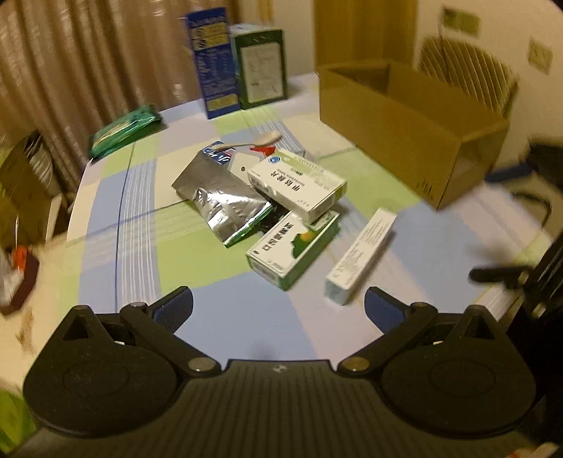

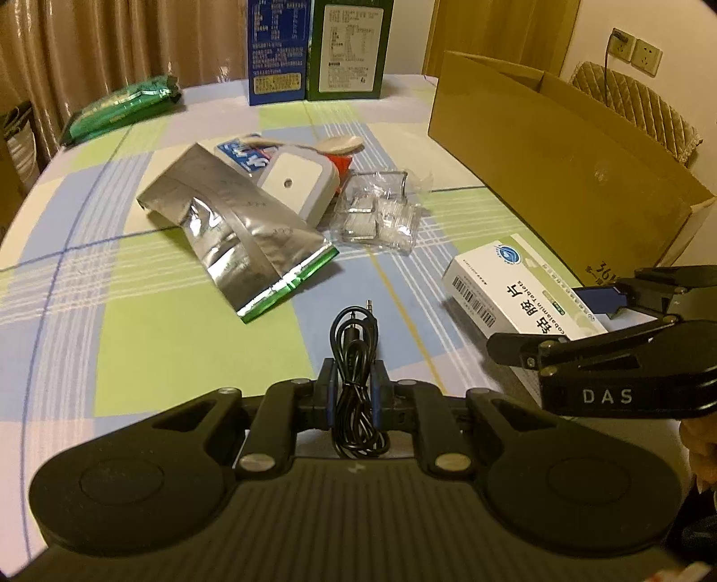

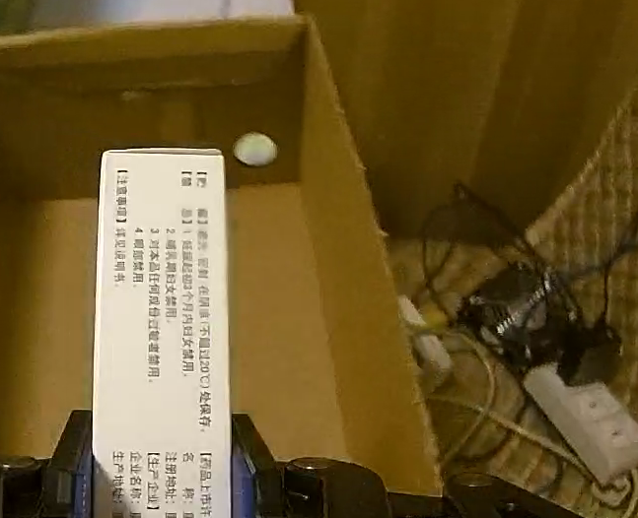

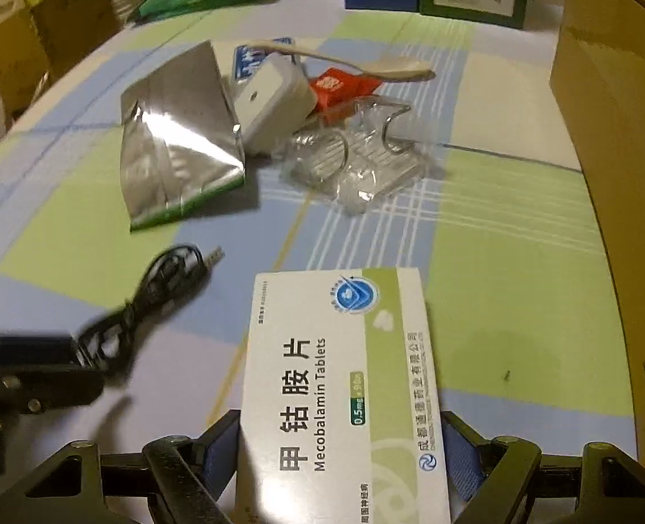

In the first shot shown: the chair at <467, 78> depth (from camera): 65.5 cm
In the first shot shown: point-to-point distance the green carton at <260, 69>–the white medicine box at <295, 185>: 40.3 cm
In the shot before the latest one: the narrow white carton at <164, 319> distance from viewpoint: 12.9 cm
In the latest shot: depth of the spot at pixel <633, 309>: 16.4 cm
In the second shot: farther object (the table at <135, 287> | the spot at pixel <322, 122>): the spot at pixel <322, 122>
